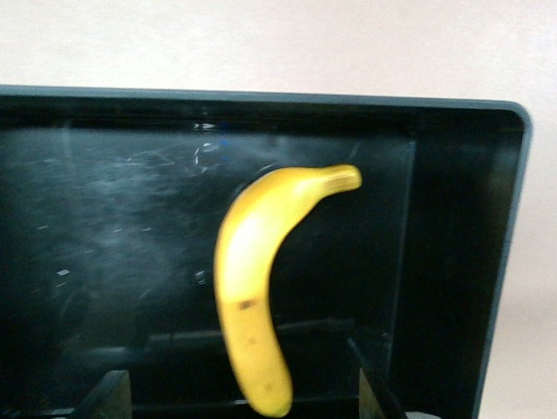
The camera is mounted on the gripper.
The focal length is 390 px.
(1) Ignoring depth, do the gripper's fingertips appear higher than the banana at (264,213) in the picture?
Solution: no
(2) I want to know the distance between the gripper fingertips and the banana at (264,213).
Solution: 4.2 inches
